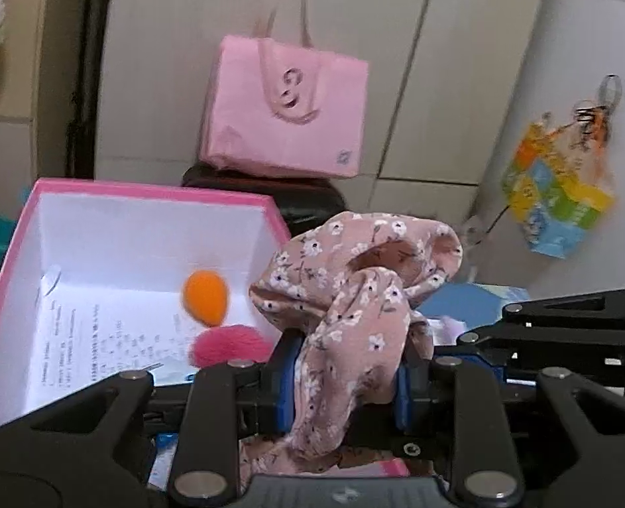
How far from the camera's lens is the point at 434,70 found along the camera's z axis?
112.0cm

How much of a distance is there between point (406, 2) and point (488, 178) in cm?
57.6

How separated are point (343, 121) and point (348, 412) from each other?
3.033 feet

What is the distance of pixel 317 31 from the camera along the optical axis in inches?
38.96

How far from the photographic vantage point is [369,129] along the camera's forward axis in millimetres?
1163

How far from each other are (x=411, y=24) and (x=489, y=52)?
0.802 feet

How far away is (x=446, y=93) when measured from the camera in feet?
3.827

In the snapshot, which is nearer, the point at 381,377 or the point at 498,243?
the point at 381,377

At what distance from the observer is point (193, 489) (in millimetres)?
61

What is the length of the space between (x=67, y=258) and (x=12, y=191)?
0.891 meters

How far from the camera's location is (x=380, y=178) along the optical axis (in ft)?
4.116

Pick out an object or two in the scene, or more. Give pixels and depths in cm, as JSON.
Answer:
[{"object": "printed sheet", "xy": [105, 341], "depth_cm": 37.6}]

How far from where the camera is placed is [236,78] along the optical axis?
0.913 metres

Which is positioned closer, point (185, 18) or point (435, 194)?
point (185, 18)

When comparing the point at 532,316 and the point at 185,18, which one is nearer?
the point at 532,316

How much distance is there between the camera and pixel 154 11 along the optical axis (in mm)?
869

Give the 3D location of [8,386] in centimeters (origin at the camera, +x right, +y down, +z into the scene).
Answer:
(-18.0, 8.0, 24.6)

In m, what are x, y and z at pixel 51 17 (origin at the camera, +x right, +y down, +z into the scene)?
(-0.608, -0.527, 0.925)
